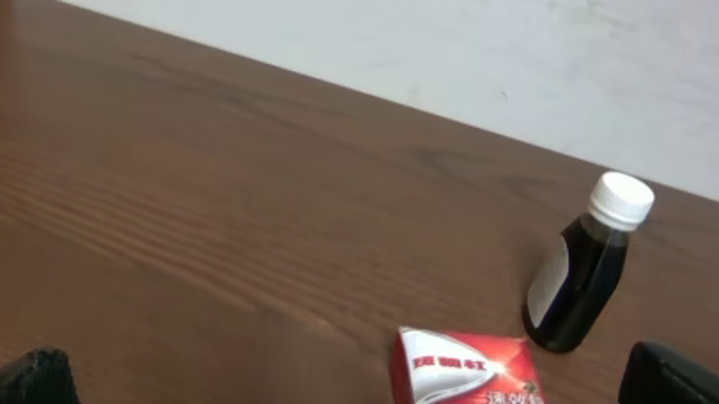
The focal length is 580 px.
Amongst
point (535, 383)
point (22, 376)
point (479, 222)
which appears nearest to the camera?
point (22, 376)

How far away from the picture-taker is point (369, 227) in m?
0.424

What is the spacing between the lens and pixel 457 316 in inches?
14.55

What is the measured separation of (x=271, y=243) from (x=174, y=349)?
106 millimetres

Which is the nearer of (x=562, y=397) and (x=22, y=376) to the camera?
(x=22, y=376)

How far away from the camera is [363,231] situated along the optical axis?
0.420 metres

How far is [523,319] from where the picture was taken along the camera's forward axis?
381mm

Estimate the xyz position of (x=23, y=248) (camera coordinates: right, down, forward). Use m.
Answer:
(-0.198, 0.028, 0.331)

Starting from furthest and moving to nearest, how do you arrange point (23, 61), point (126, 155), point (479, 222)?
point (23, 61) → point (479, 222) → point (126, 155)

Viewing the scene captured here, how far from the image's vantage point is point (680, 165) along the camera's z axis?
57.7cm

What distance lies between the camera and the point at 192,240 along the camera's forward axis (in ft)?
1.214

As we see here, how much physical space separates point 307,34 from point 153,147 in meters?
0.230

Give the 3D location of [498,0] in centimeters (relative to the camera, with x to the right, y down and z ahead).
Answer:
(13.0, -19.0, 53.8)

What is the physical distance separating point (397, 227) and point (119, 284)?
0.650 ft

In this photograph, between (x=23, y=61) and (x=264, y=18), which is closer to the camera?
(x=23, y=61)

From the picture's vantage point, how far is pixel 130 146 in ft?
1.446

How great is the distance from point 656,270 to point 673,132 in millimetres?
171

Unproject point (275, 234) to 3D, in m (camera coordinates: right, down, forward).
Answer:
(-0.058, 0.022, 0.394)

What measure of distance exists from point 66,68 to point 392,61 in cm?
31.7

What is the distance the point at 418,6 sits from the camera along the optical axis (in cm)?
55.7

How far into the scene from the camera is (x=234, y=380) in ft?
0.963

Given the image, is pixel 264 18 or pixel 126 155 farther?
pixel 264 18

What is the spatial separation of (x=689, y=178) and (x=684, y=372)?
577 mm
